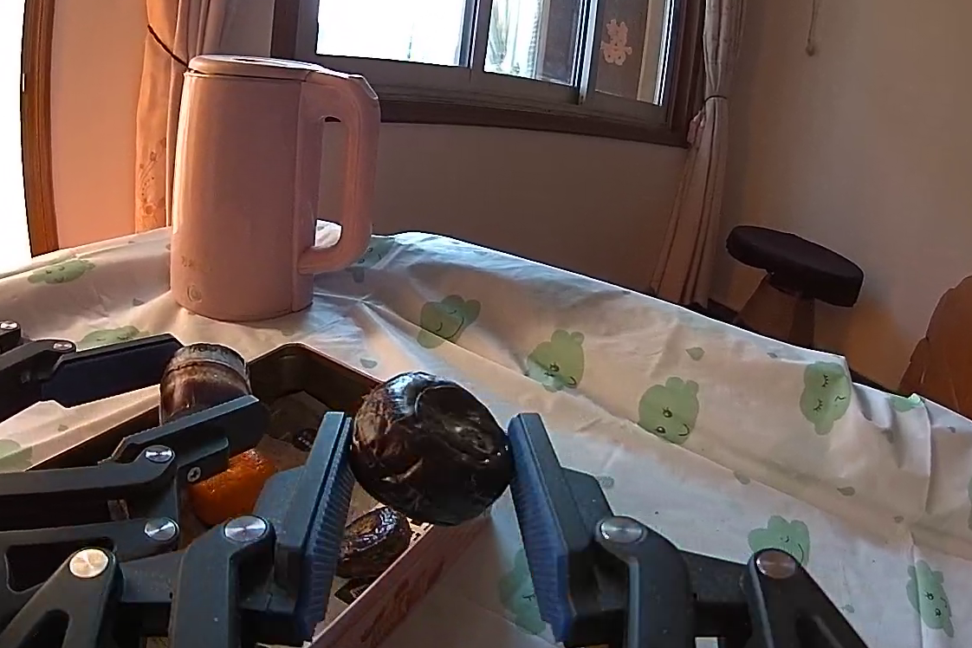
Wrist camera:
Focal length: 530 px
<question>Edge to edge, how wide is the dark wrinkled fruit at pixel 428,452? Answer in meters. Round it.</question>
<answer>0.04m.</answer>
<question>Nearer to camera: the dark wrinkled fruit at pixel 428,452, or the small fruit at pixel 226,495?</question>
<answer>The dark wrinkled fruit.</answer>
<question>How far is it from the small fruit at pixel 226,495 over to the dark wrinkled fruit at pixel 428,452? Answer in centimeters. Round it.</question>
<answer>16cm.</answer>
